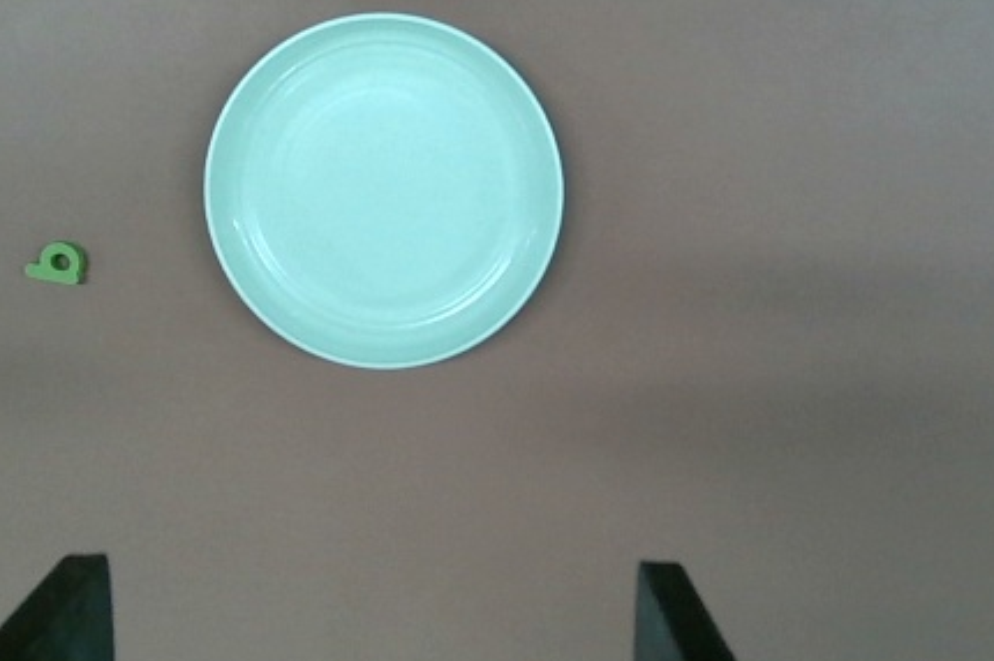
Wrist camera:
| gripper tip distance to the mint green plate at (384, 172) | 36.7 centimeters. |
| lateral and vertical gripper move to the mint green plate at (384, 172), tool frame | Left by 1.8 centimeters, then up by 6.6 centimeters. |
